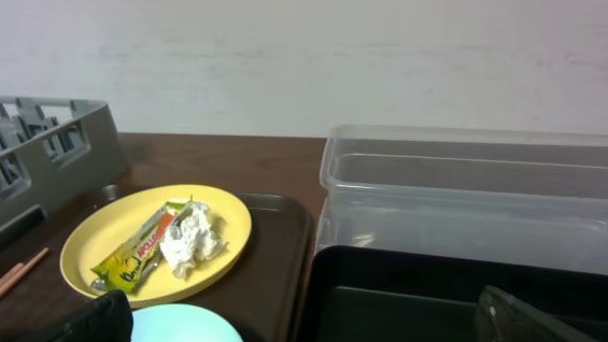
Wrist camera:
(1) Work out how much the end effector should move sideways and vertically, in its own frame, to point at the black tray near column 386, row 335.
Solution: 0.071 m right, 0.147 m down
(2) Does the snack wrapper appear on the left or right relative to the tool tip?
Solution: left
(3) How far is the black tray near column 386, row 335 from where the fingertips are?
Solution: 0.211 m
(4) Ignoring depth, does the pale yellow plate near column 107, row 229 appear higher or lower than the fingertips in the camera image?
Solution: higher
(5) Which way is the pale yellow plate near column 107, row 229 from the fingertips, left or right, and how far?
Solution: 0.213 m left
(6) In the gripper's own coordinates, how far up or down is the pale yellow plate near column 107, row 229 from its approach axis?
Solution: 0.128 m down
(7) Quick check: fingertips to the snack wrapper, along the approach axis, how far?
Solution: 0.189 m
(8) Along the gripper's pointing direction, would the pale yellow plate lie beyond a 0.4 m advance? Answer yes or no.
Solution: no
